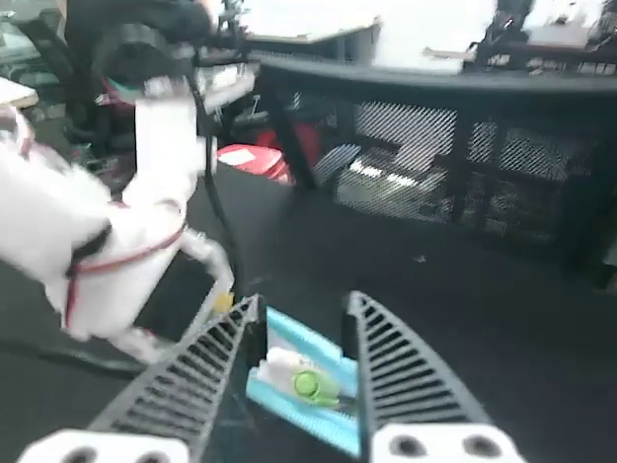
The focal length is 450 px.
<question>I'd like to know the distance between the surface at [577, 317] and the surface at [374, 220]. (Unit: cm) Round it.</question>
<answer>Around 24cm.</answer>
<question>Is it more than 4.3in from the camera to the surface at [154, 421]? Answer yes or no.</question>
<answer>No.</answer>
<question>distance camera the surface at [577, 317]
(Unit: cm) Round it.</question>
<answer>Around 41cm.</answer>
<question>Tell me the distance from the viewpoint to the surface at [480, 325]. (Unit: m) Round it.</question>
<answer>Around 0.41m.</answer>
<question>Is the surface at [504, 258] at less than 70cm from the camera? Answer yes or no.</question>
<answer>Yes.</answer>
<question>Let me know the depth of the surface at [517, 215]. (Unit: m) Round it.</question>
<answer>Around 0.51m.</answer>
